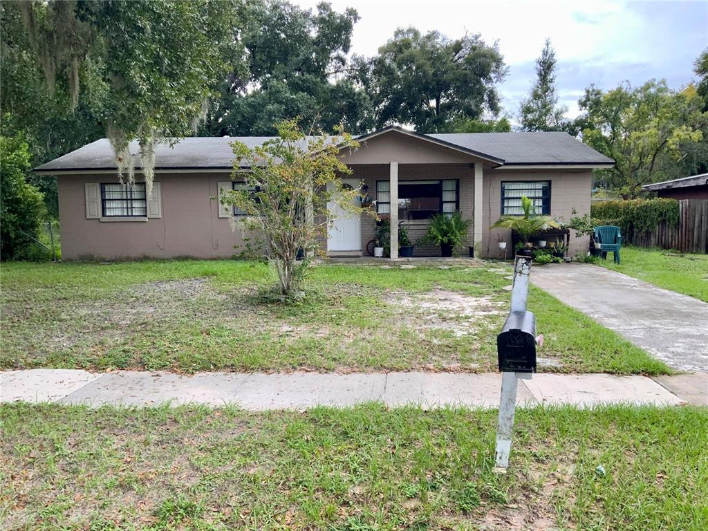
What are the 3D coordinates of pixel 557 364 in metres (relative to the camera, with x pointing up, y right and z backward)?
(-0.97, 1.99, -4.94)

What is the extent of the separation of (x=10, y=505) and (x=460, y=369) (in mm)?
3586

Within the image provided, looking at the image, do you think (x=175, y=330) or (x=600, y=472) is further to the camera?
(x=175, y=330)

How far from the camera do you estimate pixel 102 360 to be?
5215 millimetres

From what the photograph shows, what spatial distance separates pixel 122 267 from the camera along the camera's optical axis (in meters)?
13.0

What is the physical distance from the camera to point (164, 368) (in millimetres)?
5020

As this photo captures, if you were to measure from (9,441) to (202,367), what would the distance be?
5.95 ft

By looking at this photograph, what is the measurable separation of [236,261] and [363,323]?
8.31m

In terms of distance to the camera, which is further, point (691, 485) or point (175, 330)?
point (175, 330)

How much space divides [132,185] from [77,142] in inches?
292

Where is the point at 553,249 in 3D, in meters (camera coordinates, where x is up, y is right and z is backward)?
(0.45, 5.48, -13.91)

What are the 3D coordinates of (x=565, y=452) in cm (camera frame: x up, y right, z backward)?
(-117, 132, -316)

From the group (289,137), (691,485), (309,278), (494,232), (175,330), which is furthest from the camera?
(494,232)

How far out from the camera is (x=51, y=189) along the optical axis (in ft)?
71.5

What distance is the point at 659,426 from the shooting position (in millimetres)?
3488

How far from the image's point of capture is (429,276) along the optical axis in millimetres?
10906

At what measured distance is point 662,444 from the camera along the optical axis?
3.23m

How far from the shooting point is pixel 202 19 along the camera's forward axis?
9.37m

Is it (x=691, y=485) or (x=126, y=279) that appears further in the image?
(x=126, y=279)

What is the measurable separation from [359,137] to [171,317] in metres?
7.87

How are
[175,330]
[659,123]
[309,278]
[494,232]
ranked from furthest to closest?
1. [659,123]
2. [494,232]
3. [309,278]
4. [175,330]

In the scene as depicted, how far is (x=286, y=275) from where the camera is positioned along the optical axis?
8.01 meters

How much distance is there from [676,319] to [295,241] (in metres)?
5.43
